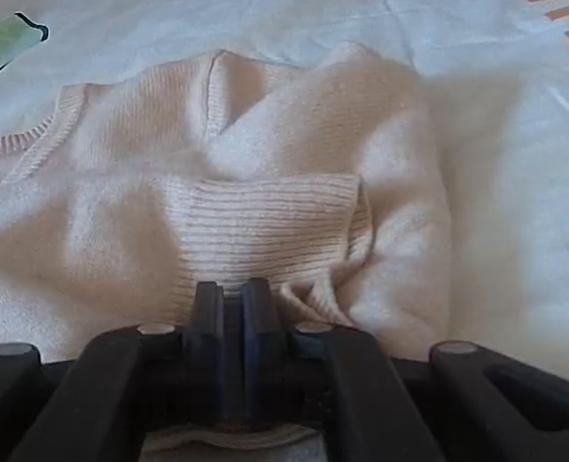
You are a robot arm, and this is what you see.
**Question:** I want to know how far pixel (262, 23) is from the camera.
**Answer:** ~286 millimeters

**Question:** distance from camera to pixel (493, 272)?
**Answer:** ~144 millimeters

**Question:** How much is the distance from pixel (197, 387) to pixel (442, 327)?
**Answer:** ~52 millimeters

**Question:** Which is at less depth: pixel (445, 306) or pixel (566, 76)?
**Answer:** Pixel (445, 306)

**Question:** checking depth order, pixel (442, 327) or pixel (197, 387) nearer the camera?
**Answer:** Pixel (197, 387)

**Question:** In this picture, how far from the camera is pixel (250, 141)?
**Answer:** ~182 millimeters

